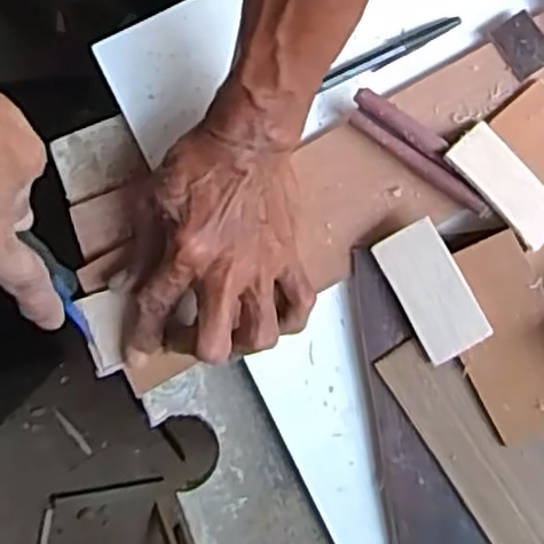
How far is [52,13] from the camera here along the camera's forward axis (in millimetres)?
1090

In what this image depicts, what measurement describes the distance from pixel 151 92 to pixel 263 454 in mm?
231

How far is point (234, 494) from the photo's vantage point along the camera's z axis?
19.40 inches

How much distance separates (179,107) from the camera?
0.497 m

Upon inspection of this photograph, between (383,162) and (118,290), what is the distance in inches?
6.79

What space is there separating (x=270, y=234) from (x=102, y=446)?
681mm

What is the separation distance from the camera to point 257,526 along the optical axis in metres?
0.491

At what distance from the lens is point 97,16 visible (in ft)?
3.638

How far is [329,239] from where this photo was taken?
477 millimetres

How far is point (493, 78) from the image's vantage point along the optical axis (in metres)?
0.466

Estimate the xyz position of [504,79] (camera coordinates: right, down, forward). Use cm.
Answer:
(14.5, -12.0, 46.5)

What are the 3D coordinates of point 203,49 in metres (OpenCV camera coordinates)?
(-0.044, -0.144, 0.498)

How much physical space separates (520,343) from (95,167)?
283 millimetres

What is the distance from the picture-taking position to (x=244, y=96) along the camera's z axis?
0.408 meters

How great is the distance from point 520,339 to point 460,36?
7.53 inches

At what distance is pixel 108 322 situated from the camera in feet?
1.576

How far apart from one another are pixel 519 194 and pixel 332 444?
183 mm

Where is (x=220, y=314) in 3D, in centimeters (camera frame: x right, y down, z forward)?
(-2.6, 2.0, 43.5)
